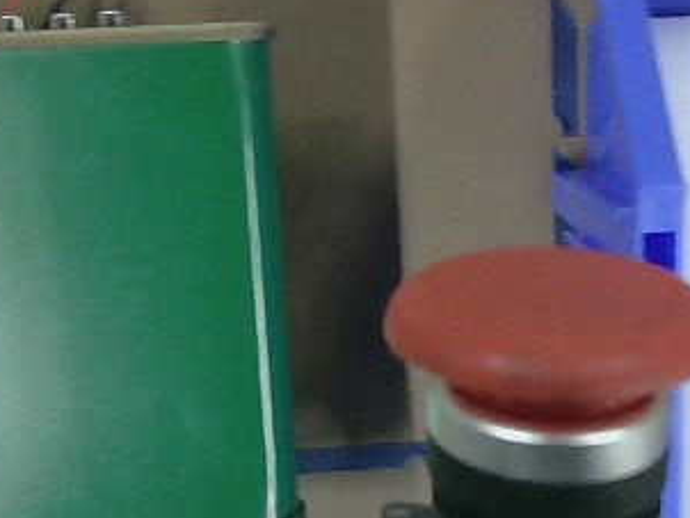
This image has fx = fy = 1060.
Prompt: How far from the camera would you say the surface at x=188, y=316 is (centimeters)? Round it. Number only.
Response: 33

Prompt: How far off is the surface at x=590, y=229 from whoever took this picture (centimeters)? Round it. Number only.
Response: 32

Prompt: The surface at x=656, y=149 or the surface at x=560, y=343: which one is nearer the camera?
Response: surface at x=560, y=343

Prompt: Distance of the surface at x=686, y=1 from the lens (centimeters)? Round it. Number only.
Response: 34

